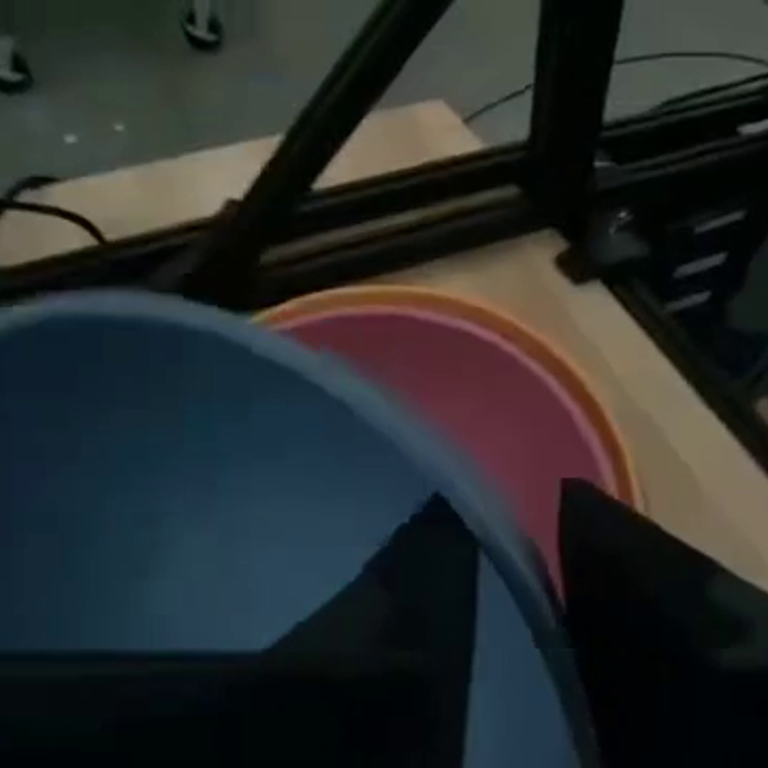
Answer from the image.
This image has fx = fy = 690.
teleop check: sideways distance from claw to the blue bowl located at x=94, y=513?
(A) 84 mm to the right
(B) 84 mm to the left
B
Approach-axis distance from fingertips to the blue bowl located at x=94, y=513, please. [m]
0.025 m.
